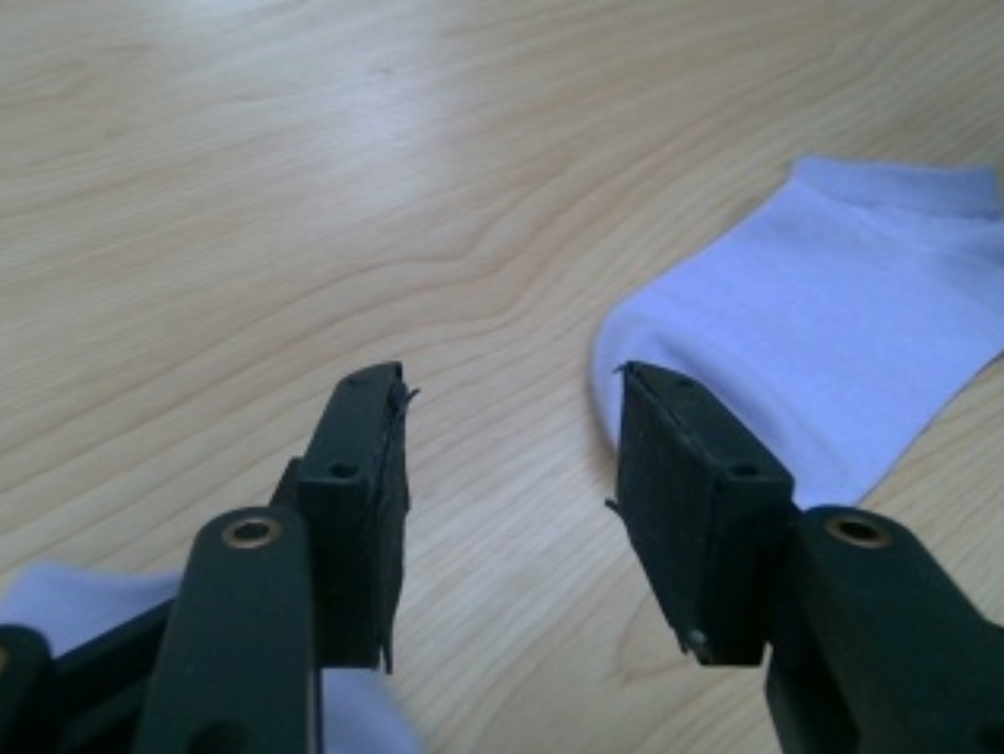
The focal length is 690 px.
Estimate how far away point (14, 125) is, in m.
0.238
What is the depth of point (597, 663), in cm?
15.1
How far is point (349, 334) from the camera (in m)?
0.197
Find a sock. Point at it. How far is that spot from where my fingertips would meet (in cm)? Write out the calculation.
Where the fingertips would meet: pixel (502, 426), depth ≈ 11.4 cm
Sock: pixel (837, 315), depth ≈ 21.0 cm
Ahead = object depth - fingertip depth = 21.0 - 11.4 = 9.6 cm
Right of the fingertips ≈ 11.1 cm
Down from the fingertips ≈ -2.8 cm
Total distance = √(ahead² + right² + down²) = √(9.6² + 11.1² + (-2.8)²) = 14.9 cm
